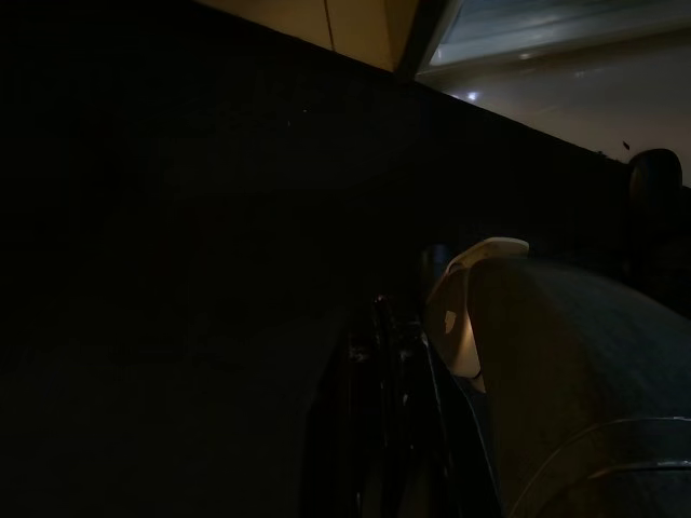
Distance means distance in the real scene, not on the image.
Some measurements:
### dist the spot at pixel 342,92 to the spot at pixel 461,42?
About 16.6 cm

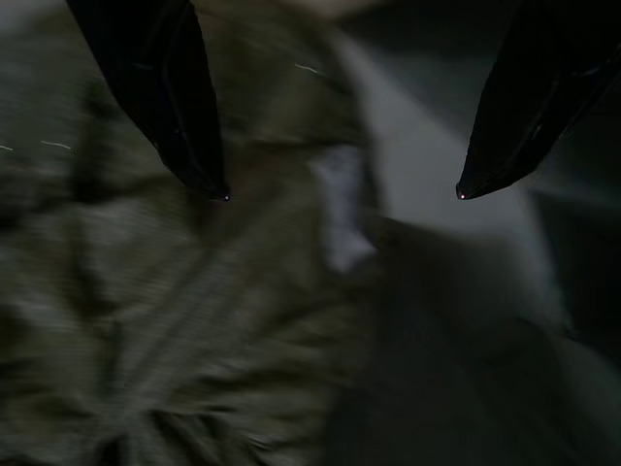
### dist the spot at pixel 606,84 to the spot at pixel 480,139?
About 3.6 cm

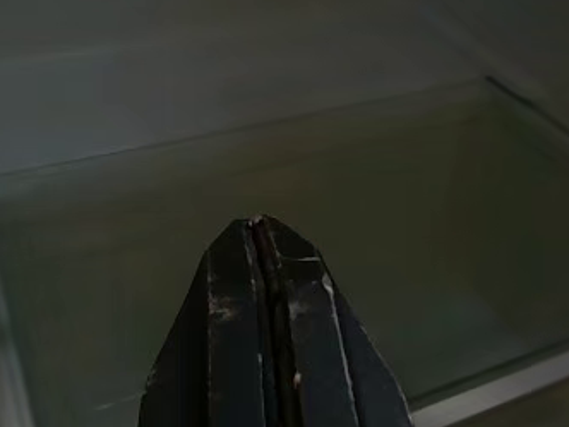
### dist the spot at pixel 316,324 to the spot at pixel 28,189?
About 41.7 cm

